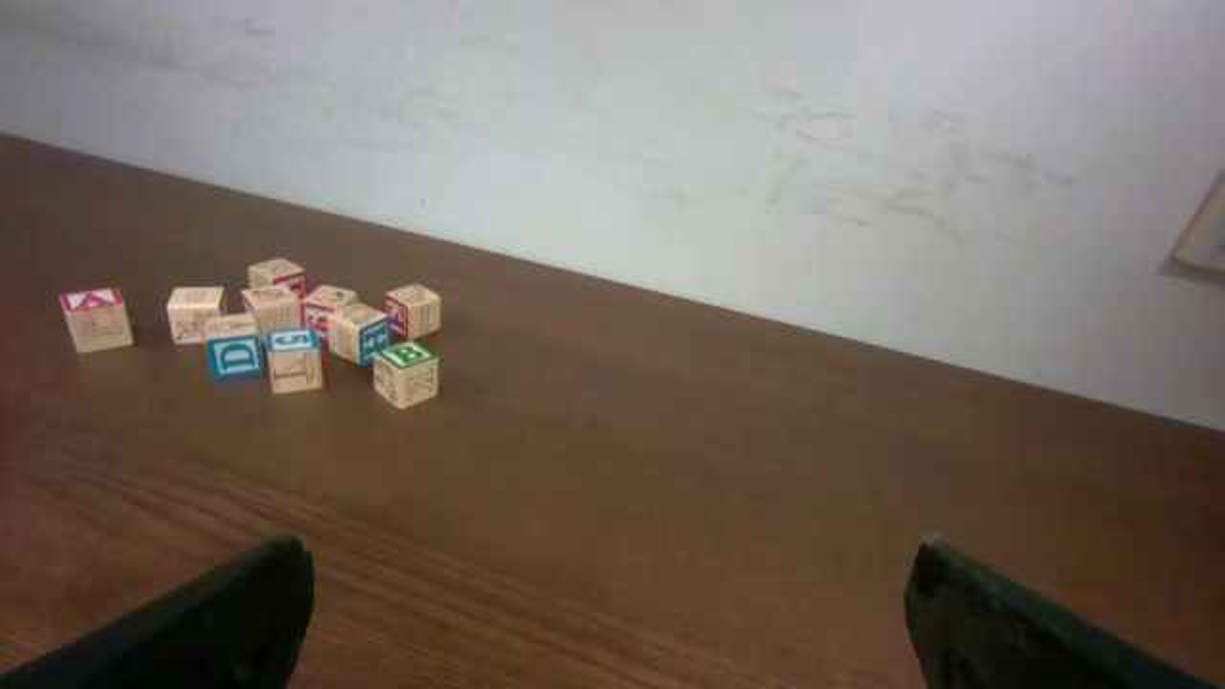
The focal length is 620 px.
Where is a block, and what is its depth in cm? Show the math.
Pixel: (96, 312)
Endpoints: (91, 289), (101, 349)
Size in the image = √((101 - 91)² + (349 - 289)²) = 61 px
Physical size ≈ 4.1 cm
Depth = focal length × physical size / size in the image = 620 × 4.1 / 61 = 41.7 cm
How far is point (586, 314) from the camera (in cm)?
57.1
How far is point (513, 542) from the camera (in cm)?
32.2
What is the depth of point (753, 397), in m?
0.489
